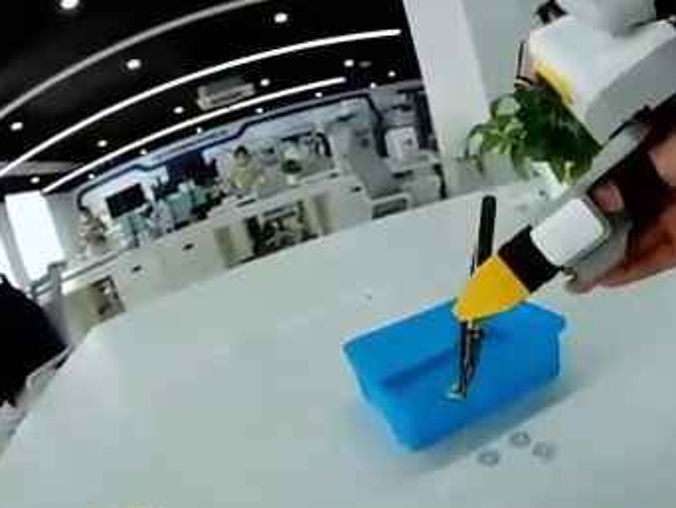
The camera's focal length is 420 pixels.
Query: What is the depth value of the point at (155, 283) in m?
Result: 2.442
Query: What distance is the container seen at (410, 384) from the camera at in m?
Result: 0.370
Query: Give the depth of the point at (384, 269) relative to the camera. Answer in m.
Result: 0.731
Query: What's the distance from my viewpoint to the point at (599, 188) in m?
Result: 0.154
